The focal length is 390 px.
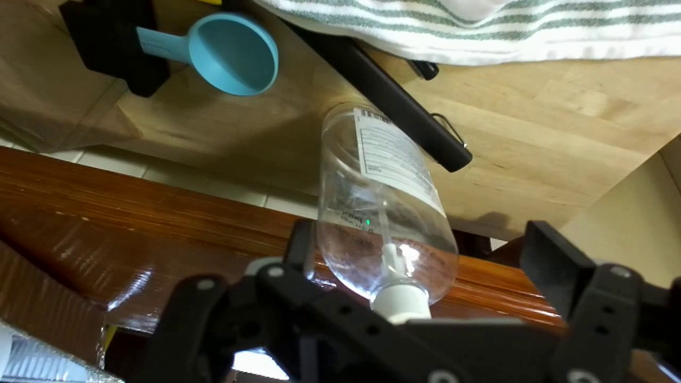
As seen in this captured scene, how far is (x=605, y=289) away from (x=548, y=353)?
0.031 meters

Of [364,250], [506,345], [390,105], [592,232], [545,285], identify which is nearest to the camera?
[506,345]

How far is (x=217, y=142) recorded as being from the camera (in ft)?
1.469

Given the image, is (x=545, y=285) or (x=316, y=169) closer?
(x=545, y=285)

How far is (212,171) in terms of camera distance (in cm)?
49.4

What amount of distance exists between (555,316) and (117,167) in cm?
50.6

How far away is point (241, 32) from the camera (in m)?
0.318

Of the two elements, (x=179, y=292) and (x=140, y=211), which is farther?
(x=140, y=211)

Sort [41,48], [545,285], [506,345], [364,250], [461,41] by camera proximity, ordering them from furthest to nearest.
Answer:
[41,48], [461,41], [364,250], [545,285], [506,345]

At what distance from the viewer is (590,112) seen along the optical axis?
1.144ft

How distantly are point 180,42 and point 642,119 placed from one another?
1.326 feet

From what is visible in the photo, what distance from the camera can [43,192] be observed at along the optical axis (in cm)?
30.1

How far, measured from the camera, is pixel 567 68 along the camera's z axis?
319mm

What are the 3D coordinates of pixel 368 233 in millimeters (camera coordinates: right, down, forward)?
(15, 24, 228)

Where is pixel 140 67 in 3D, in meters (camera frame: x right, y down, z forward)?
(-0.177, -0.109, 0.341)

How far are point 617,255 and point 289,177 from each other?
54.1cm

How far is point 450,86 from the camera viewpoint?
0.347 m

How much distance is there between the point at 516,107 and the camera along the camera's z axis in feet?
1.165

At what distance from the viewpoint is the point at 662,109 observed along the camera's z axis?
0.336 m

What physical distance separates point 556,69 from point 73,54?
0.443m

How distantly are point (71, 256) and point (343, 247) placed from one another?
0.280 m

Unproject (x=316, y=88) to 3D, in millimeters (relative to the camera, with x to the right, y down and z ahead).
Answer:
(-25, -99, 369)

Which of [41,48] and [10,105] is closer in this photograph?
[41,48]
